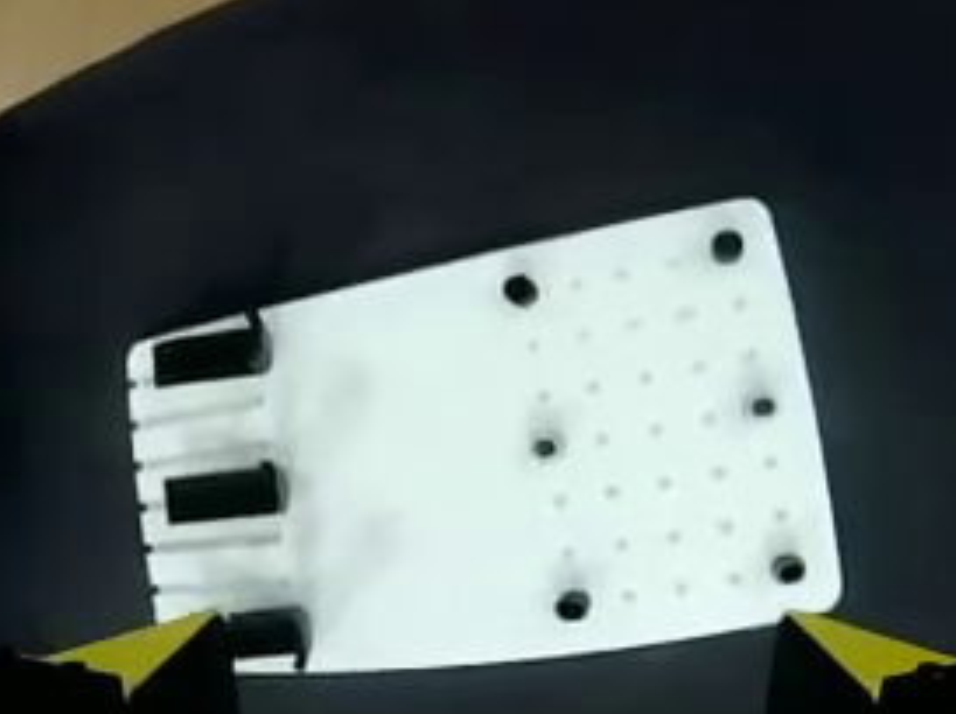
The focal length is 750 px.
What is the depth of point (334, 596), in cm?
29.0
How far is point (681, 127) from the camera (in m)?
0.290
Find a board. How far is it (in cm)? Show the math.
Location: (407, 439)
Opposite edges: (439, 268), (514, 660)
Size in the image = sqrt((514 - 439)^2 + (660 - 268)^2) = 399 px
Physical size: about 15.9 cm
Depth = focal length * physical size / size in the image = 750 * 15.9 / 399 = 29.9 cm
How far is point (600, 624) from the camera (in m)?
0.268
